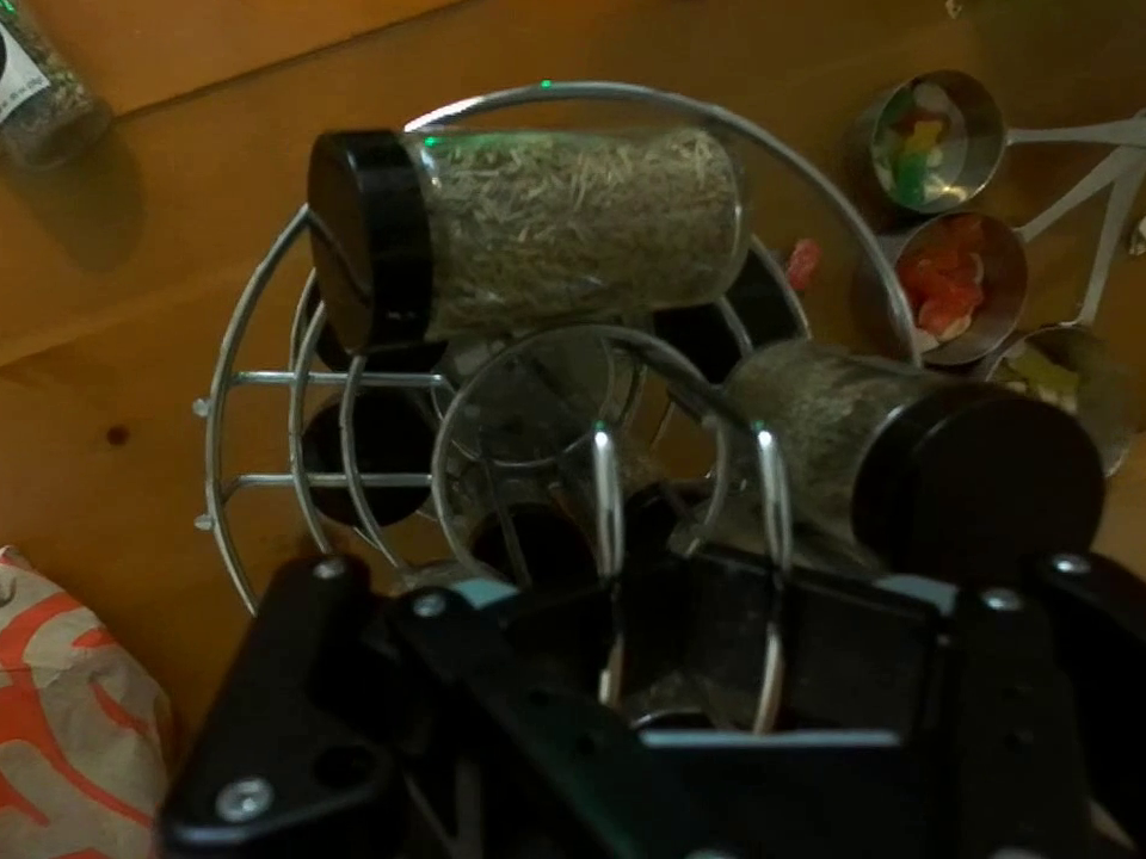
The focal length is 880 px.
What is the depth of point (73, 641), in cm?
37.5
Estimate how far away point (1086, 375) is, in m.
0.429
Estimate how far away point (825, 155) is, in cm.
41.8
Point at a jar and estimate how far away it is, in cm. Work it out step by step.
Location: (491, 230)
Endpoints: (520, 130), (537, 326)
Span in pixels = sqrt((537 - 520)^2 + (326 - 130)^2) = 197 px
True span: about 4.2 cm
Depth = focal length * true span / span in pixels = 880 * 4.2 / 197 = 18.8 cm
